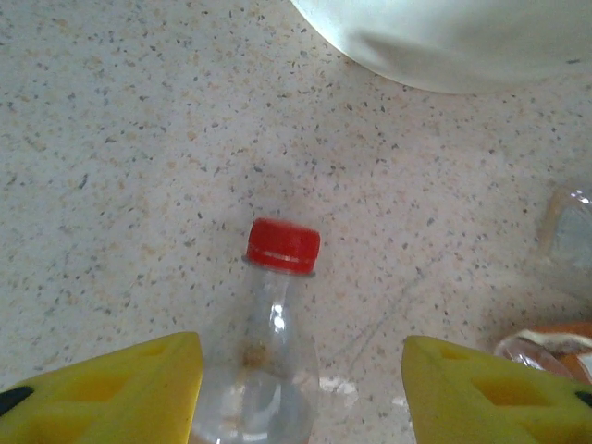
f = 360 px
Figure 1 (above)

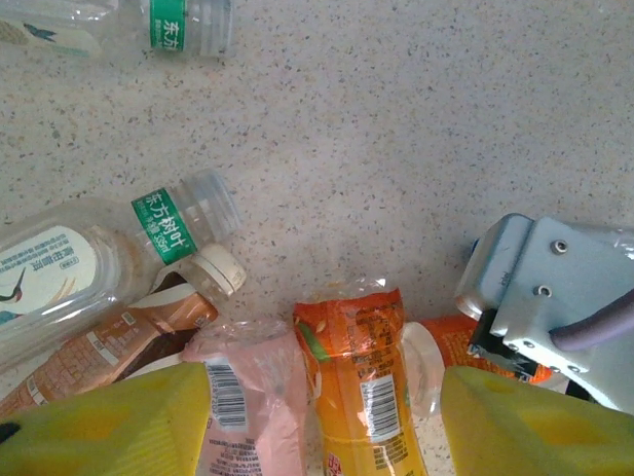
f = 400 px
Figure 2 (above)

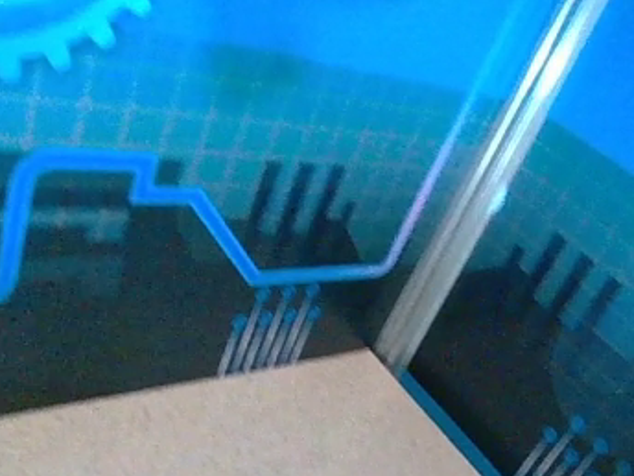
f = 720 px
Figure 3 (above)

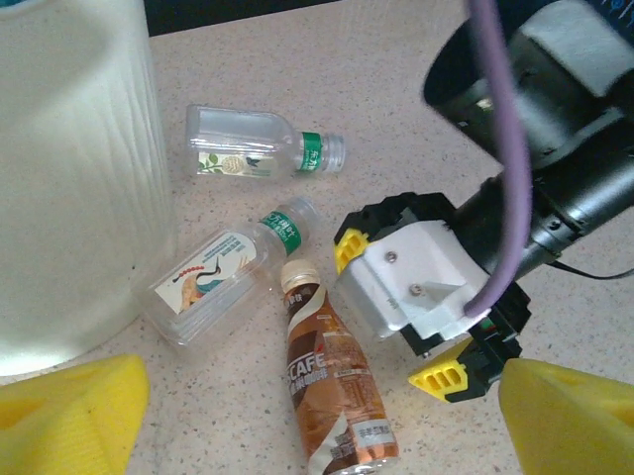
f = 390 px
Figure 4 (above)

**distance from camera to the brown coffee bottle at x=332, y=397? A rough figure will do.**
241 mm

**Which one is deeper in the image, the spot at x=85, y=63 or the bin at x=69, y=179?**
The bin at x=69, y=179

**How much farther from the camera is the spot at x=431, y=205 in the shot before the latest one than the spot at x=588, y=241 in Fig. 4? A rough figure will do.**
484 mm

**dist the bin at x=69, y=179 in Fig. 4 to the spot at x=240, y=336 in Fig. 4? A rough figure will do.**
185 mm

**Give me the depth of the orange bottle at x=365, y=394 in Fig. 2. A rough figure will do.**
208 mm

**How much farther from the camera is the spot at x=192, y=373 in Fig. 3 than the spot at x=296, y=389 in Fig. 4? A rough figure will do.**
583 mm

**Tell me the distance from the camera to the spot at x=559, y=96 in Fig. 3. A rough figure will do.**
835 mm

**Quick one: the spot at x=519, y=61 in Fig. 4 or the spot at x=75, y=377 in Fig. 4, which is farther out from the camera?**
The spot at x=519, y=61 in Fig. 4

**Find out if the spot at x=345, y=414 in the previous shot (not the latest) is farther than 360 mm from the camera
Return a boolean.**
True

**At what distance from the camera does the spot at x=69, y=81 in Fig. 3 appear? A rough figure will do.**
562 mm

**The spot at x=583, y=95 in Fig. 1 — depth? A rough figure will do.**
191 mm

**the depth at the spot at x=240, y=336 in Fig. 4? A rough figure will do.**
314 mm

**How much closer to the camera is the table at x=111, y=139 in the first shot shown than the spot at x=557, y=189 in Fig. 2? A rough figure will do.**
156 mm

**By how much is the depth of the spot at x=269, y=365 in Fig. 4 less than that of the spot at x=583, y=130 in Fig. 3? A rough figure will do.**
509 mm

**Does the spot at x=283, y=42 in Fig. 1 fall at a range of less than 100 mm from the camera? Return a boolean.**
False

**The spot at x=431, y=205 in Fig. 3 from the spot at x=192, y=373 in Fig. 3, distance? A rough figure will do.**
359 mm

